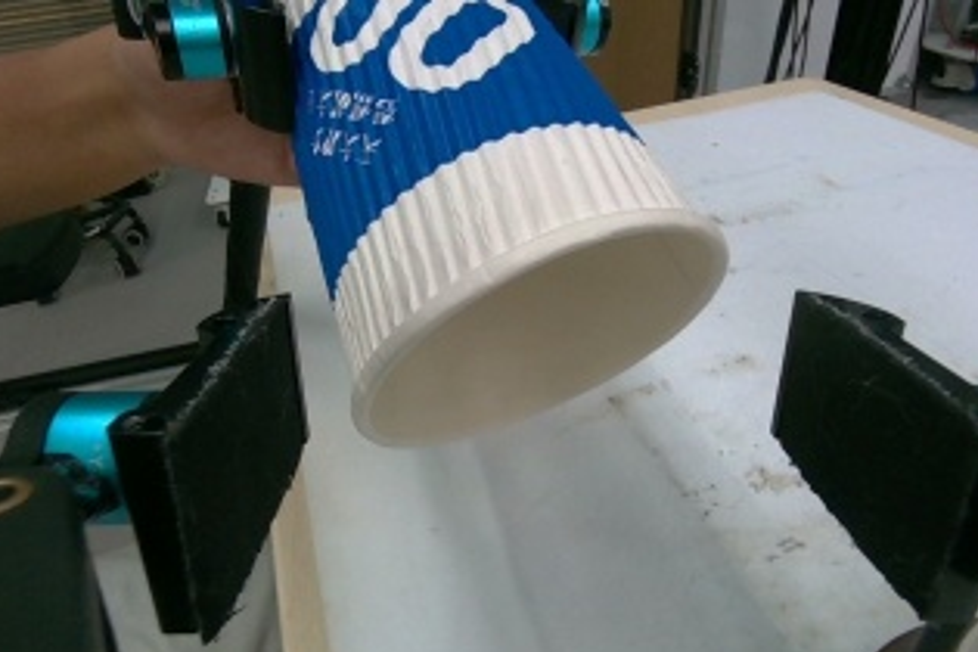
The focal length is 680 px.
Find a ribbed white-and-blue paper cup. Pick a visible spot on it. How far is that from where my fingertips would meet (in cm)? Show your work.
Where the fingertips would meet: at (540, 410), depth ≈ 11.2 cm
Ribbed white-and-blue paper cup: at (526, 259), depth ≈ 9.3 cm
Ahead = object depth − fingertip depth = 9.3 − 11.2 = -1.9 cm
Right of the fingertips ≈ -0.3 cm
Down from the fingertips ≈ -2.2 cm
Straight-line distance = √(ahead² + right² + down²) = √((-1.9)² + (-0.3)² + (-2.2)²) = 2.9 cm
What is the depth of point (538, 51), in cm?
11.3
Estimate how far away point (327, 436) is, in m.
0.308
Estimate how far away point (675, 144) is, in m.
0.548
